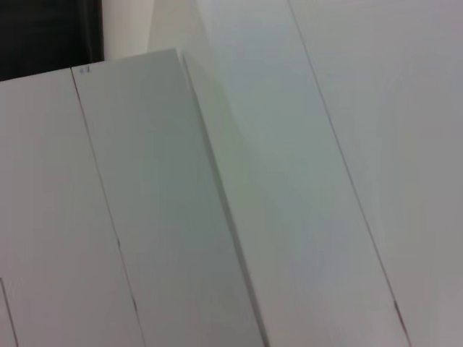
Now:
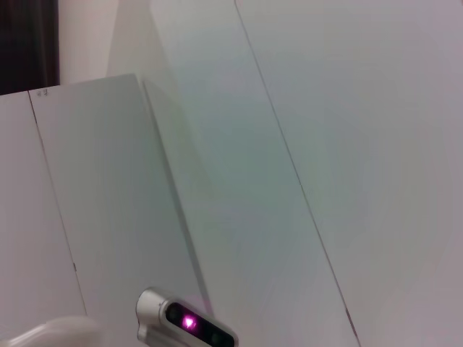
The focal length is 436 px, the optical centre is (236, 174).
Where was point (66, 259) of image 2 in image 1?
[110, 234]
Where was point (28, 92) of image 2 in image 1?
[71, 69]
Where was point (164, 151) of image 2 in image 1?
[205, 128]
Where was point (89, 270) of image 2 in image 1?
[132, 245]
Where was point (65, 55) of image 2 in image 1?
[108, 30]
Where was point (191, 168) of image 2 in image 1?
[231, 146]
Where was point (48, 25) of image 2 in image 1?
[91, 0]
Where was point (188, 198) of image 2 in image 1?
[228, 177]
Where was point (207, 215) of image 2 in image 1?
[247, 194]
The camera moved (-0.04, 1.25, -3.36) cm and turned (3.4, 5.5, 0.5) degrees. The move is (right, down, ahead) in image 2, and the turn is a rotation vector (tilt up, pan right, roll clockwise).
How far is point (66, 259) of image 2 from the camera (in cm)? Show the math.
Match in image 1: (110, 234)
Lens distortion: small
Corrected for the turn = (110, 234) rotated by (-3.4, -5.5, -0.5) degrees = (62, 264)
Disparity in y = 264 − 259 = 5 px, too small to triangulate
Depth ≈ 133.5 cm
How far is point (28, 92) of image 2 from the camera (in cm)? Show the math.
Match in image 1: (71, 69)
Lens distortion: small
Corrected for the turn = (71, 69) rotated by (-3.4, -5.5, -0.5) degrees = (23, 94)
Disparity in x = 23 − 28 = -5 px, too small to triangulate
Depth ≈ 143.9 cm
